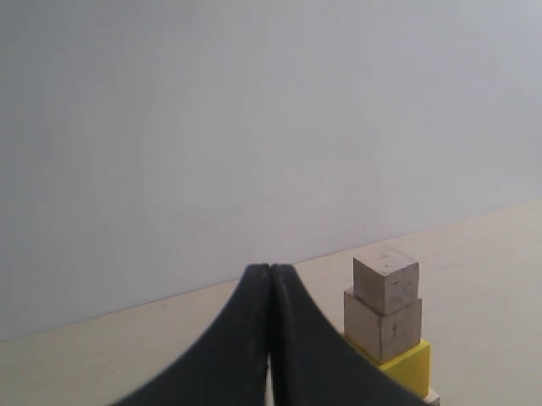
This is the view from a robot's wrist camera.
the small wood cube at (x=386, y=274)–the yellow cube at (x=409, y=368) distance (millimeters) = 103
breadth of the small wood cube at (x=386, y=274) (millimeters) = 54
